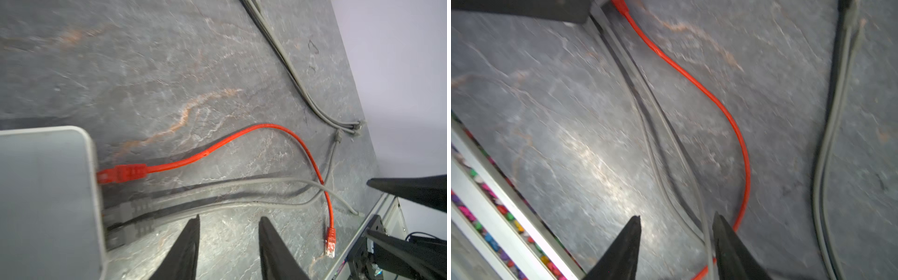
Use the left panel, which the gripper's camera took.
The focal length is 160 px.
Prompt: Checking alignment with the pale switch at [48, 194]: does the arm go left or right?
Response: Should be left.

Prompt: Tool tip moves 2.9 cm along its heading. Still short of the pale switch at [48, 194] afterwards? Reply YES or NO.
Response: NO

